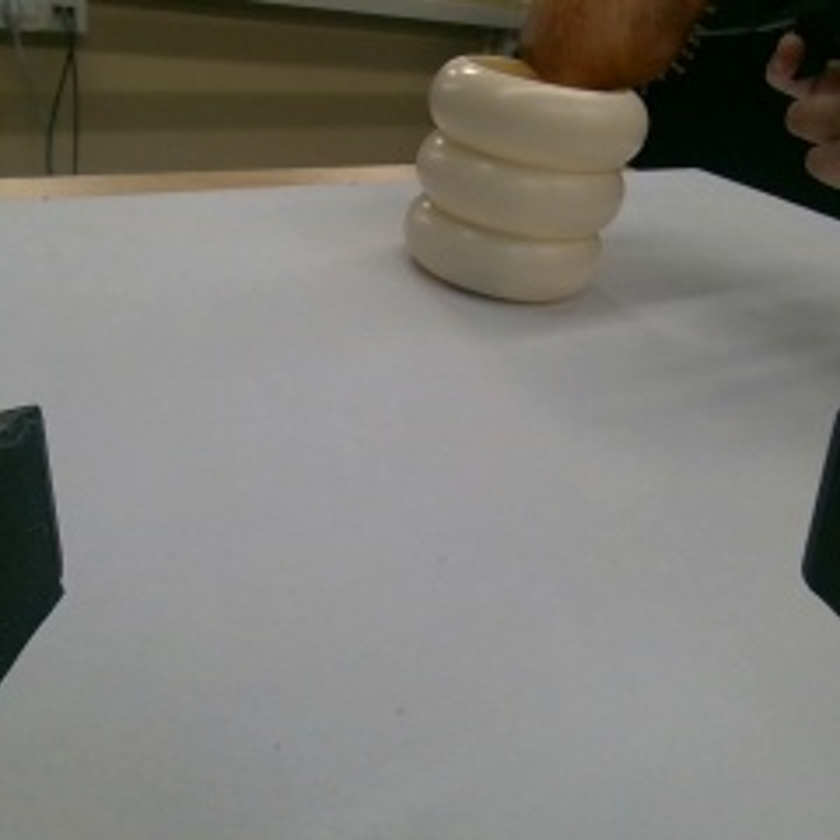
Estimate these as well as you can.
**Question:** Is the cream holder's width under 40 millimeters?
(a) No (b) Yes
**Answer:** (a) No

**Question:** Along the viewing direction, how far away is the cream holder?
(a) 332 millimeters (b) 188 millimeters (c) 584 millimeters
**Answer:** (a) 332 millimeters

